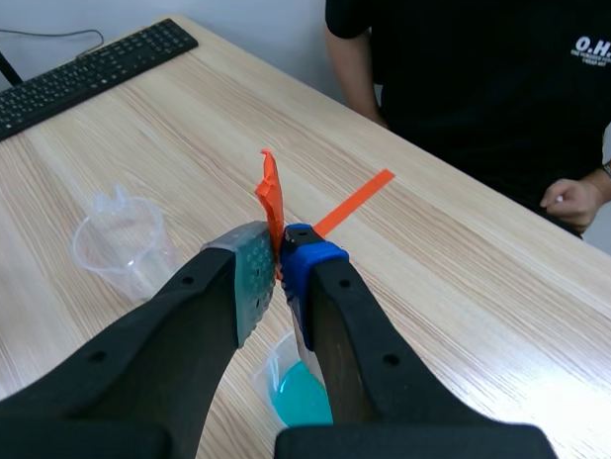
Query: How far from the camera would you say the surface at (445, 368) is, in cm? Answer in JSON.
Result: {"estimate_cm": 37.9}
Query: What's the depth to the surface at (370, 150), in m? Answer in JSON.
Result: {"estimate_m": 0.557}
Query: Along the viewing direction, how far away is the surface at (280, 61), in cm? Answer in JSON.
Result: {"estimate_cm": 93.5}
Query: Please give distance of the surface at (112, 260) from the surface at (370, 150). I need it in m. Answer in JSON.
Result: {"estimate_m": 0.368}
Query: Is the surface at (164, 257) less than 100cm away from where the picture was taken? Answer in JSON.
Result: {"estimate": true}
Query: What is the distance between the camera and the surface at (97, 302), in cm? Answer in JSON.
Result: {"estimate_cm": 45.4}
